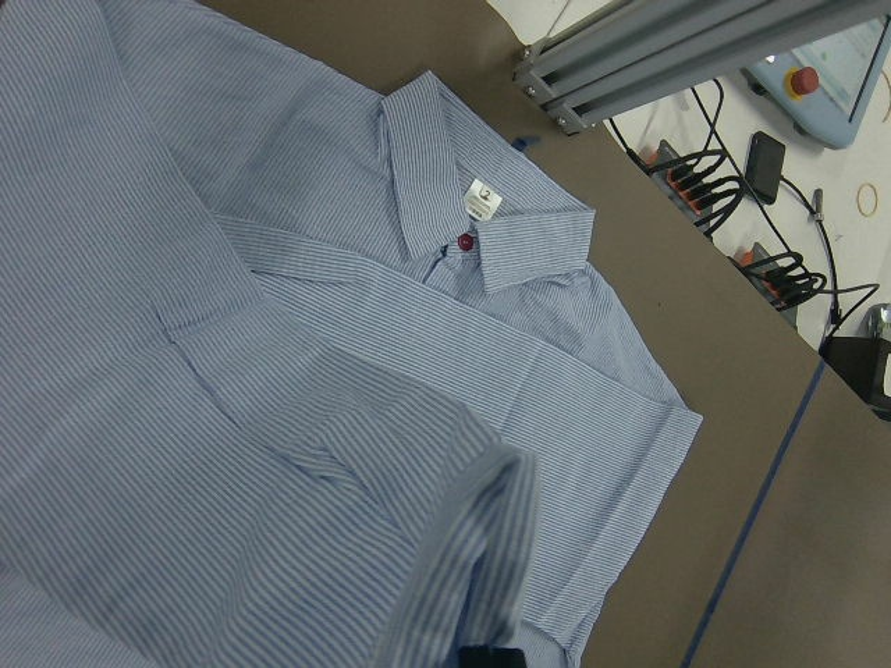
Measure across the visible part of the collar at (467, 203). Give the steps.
Physical span ≈ 15.5 cm
Endpoints: (388, 136), (550, 274)
Apparent span = √((550 - 388)² + (274 - 136)²) = 213 px
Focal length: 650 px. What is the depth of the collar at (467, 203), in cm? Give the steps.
Distance from the camera = focal length · physical span / apparent span = 650 · 15.5 / 213 = 47.3 cm
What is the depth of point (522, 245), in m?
0.469
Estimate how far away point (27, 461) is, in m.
0.291
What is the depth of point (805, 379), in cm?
63.8
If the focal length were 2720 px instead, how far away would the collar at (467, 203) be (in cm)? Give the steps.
Distance from the camera = focal length · physical span / apparent span = 2720 · 15.5 / 213 = 197.9 cm
